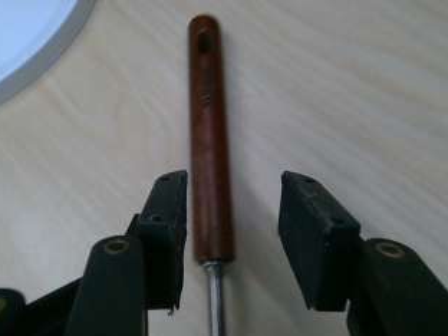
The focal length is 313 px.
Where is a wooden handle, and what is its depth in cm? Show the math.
Pixel: (209, 144)
Endpoints: (191, 139), (226, 137)
Span in the image = sqrt((226 - 191)^2 + (139 - 137)^2) = 35 px
True span: about 1.6 cm
Distance = focal length * true span / span in the image = 313 * 1.6 / 35 = 14.3 cm
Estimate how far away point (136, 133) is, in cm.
16.2
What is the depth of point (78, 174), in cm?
15.8
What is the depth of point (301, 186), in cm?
8.8
